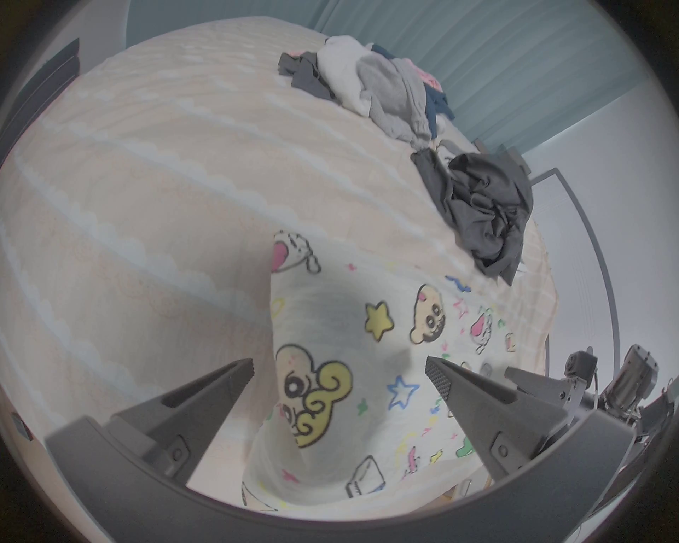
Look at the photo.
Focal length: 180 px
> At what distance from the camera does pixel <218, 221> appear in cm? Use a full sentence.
The camera depth at pixel <218, 221> is 11.5 cm.
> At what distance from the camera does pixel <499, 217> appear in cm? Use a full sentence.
The camera depth at pixel <499, 217> is 26.8 cm.
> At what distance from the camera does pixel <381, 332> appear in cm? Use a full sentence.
The camera depth at pixel <381, 332> is 9.6 cm.
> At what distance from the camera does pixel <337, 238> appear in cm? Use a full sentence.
The camera depth at pixel <337, 238> is 16.3 cm.
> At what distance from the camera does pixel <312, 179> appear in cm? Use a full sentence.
The camera depth at pixel <312, 179> is 16.4 cm.
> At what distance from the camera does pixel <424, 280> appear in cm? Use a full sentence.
The camera depth at pixel <424, 280> is 13.4 cm.
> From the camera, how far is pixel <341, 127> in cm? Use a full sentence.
The camera sees pixel <341, 127> at a depth of 21.6 cm.
